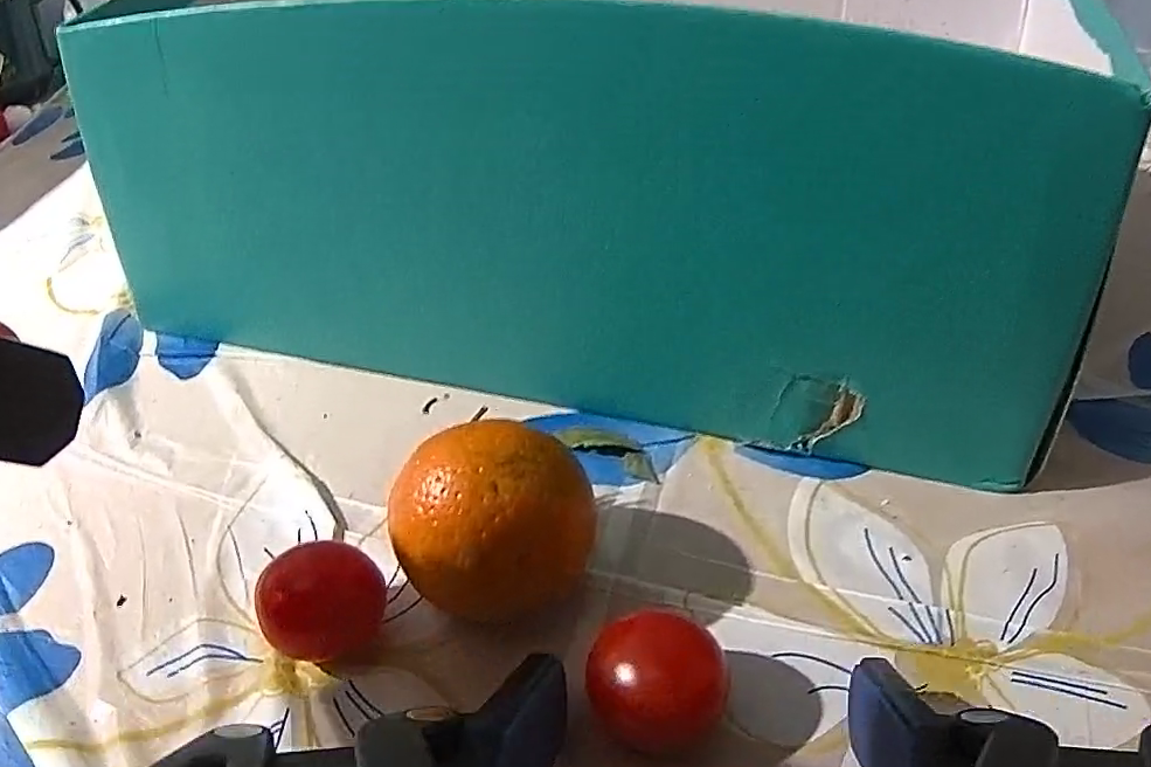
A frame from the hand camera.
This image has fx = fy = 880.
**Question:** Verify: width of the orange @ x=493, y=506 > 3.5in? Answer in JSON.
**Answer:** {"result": false}

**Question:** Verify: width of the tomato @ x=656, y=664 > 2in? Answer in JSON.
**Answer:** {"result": false}

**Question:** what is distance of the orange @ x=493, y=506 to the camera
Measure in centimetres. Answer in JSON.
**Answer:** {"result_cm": 15.6}

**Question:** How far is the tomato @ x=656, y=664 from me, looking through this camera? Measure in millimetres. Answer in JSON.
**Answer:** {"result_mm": 151}

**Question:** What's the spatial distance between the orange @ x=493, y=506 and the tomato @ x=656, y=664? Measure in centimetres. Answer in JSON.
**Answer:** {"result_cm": 4.1}

